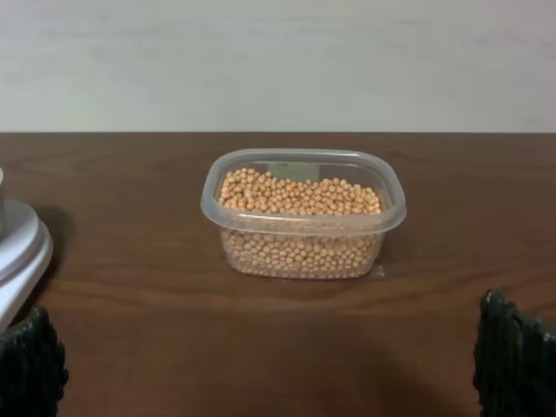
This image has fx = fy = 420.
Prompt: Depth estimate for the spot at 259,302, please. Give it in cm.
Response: 33.6 centimeters

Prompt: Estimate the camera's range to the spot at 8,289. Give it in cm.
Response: 30.8 centimeters

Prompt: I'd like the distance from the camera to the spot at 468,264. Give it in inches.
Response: 14.9 inches

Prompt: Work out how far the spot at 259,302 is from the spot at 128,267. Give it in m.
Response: 0.123 meters

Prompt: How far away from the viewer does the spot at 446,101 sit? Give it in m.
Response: 0.607 meters

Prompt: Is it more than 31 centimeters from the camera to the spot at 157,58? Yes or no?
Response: Yes

